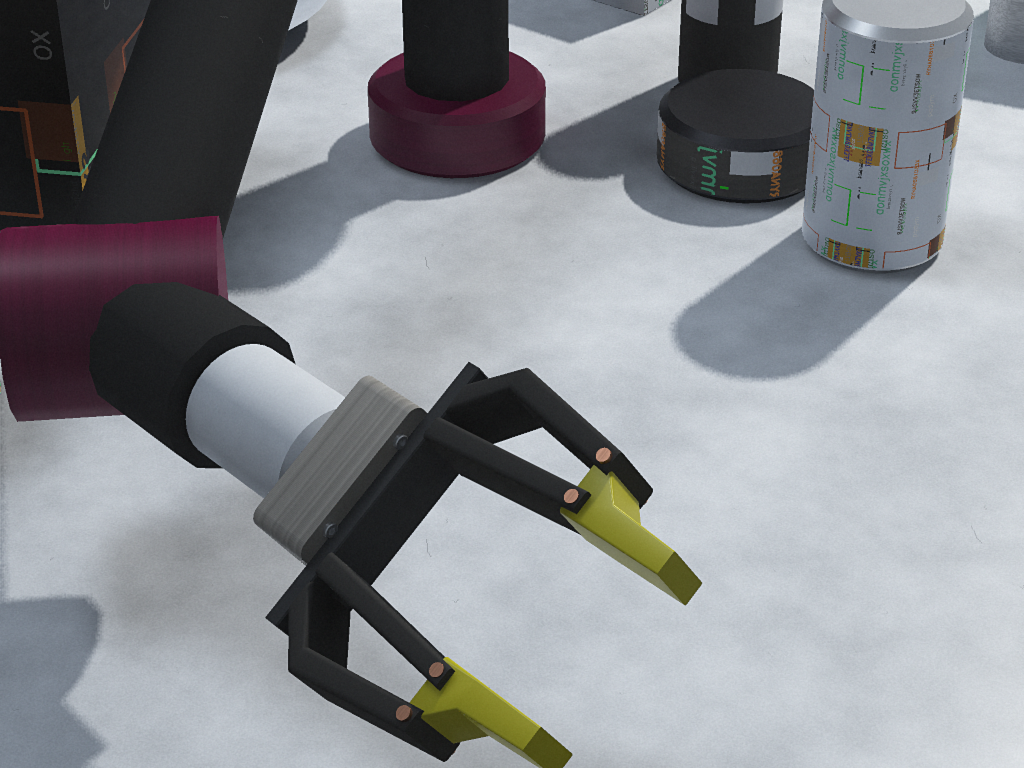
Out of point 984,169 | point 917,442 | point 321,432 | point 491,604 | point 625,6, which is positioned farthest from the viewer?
point 625,6

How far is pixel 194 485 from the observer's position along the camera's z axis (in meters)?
0.807

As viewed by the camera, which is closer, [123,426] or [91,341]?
[91,341]

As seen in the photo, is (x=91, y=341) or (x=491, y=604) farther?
(x=491, y=604)

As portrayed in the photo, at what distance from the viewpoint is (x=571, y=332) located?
898mm

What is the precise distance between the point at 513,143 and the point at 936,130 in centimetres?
21.8

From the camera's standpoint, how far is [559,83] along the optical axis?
3.616ft

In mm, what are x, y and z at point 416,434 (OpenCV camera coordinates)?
(-29, 15, 619)

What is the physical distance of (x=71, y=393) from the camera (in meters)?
0.699

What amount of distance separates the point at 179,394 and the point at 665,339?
0.958 feet

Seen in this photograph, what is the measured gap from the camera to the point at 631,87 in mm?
1098

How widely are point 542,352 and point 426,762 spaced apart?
9.89 inches

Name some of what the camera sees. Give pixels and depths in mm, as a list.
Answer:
- can [736,135]: 976 mm

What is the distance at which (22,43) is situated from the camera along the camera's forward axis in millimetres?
861

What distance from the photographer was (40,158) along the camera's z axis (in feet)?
2.927

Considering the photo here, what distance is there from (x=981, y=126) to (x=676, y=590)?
1.849 ft

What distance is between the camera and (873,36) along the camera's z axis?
0.872 m

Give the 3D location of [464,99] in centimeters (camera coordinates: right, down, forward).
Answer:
(-2.3, -14.0, 100.7)
